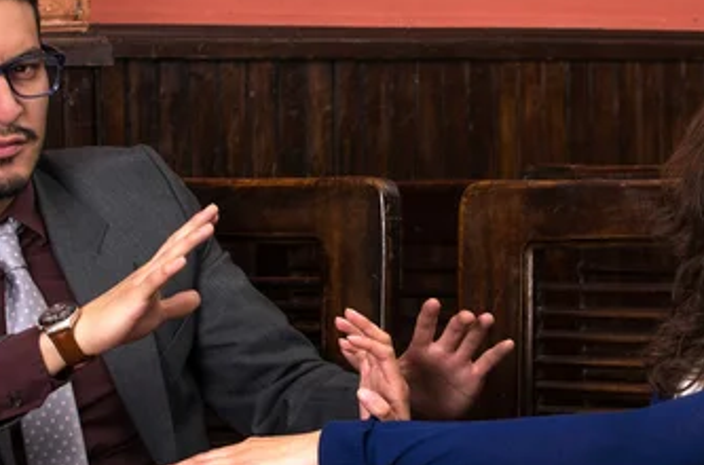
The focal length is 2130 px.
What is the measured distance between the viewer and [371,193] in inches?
112

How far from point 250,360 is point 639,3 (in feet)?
8.28

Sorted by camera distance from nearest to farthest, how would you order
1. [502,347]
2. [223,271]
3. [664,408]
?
[664,408] → [502,347] → [223,271]

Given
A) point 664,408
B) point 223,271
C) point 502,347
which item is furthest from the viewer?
point 223,271

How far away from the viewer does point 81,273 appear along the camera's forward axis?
2939 millimetres

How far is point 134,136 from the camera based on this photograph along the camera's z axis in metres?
4.78

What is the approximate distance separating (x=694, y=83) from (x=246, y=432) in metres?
2.51

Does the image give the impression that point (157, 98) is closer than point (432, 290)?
No

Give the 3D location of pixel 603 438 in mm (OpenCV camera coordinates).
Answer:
(236, 193, 1990)

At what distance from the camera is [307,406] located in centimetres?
287

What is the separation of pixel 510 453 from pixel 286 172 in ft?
9.60

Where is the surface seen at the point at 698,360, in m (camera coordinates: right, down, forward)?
(0.38, 0.14, 2.35)

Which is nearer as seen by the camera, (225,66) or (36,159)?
(36,159)

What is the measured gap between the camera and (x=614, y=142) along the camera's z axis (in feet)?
17.2

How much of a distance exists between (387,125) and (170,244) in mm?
2631

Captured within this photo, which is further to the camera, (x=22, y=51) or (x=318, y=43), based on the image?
(x=318, y=43)

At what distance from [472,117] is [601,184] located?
7.99ft

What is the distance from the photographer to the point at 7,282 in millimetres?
2916

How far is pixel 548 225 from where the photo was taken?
8.83 ft

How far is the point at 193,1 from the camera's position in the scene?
4.79 m

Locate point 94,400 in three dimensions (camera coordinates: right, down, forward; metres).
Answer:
(-0.35, 0.23, 2.89)

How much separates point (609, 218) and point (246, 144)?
2280mm

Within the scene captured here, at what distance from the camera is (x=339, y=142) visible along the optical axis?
16.2 ft
